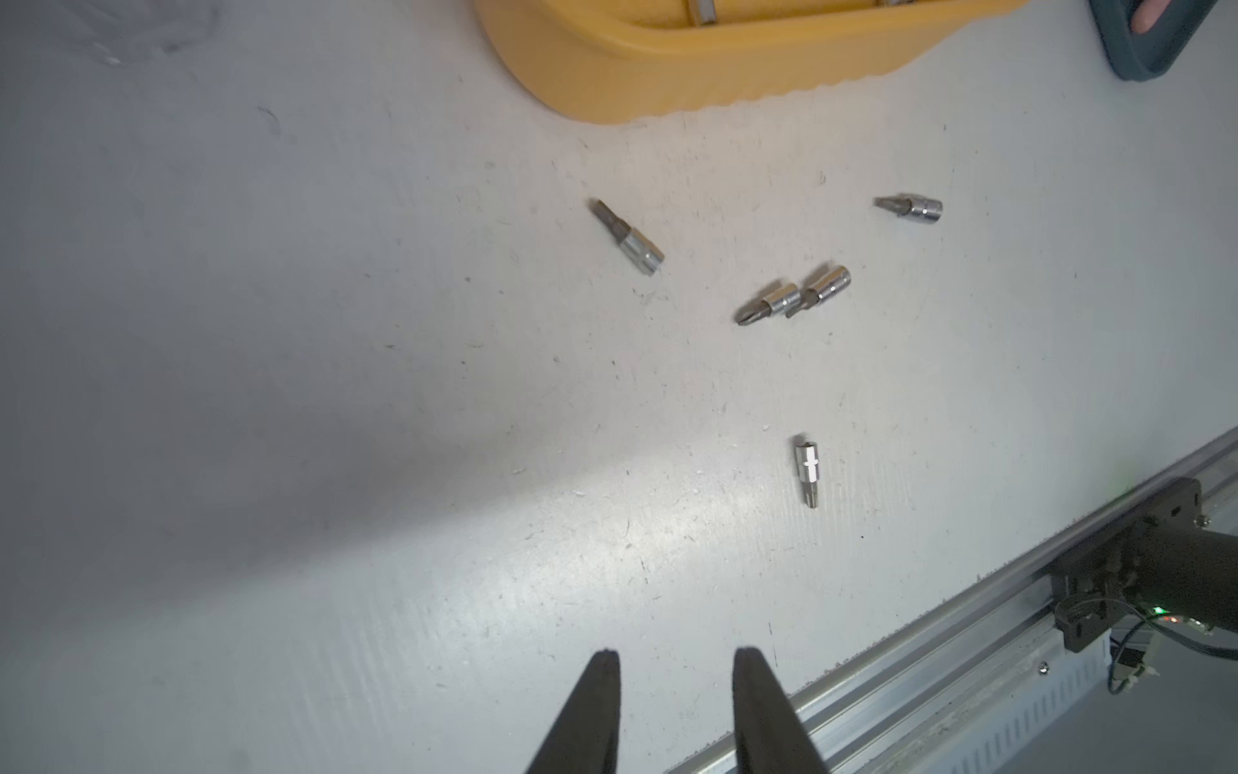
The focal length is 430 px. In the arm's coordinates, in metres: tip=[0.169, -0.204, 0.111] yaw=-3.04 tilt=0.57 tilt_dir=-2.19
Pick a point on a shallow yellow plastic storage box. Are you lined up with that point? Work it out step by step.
Shallow yellow plastic storage box: at (616, 60)
Where the gripper would land: (548, 514)
Error right in the picture ~ 0.012 m
Error up in the picture ~ 0.147 m
Picture right, in the arm's axes = (cos(yaw), sin(yaw)) = (cos(-3.04), sin(-3.04)) = (-0.995, -0.101)
Picture up, in the arm's axes = (-sin(yaw), cos(yaw)) = (0.101, -0.995)
Move = error right * picture right + error up * picture up = 0.012 * (-0.995, -0.101) + 0.147 * (0.101, -0.995) = (0.003, -0.147) m
Goal = tip + move = (0.169, -0.204) + (0.003, -0.147) = (0.172, -0.351) m
Distance to move = sqrt(0.003**2 + (-0.147)**2) = 0.147 m
Lined up (within 0.02 m)? 0.147 >= 0.02, so no
